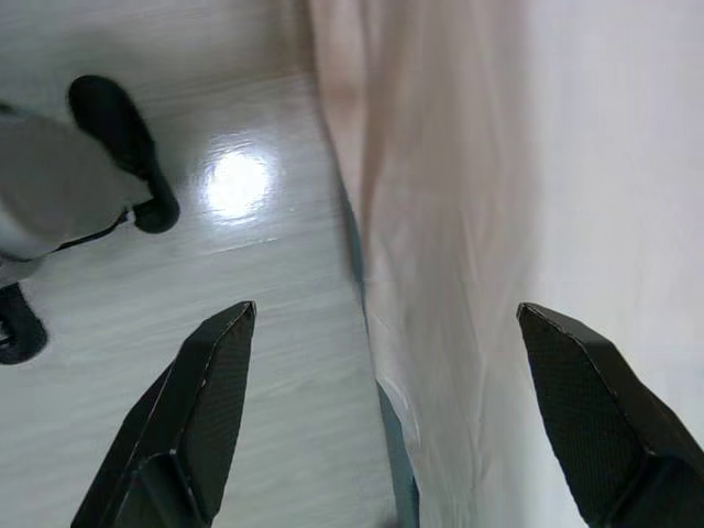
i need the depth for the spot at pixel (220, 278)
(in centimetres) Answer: The spot at pixel (220, 278) sits about 61.0cm away.
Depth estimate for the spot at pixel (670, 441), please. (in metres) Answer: It's about 0.067m away.
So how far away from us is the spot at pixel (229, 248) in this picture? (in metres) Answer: The depth is 0.599m.
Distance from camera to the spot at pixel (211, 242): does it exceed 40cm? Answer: Yep
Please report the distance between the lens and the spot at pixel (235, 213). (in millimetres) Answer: The depth is 586mm.
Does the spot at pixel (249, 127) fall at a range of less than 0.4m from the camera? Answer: Nope
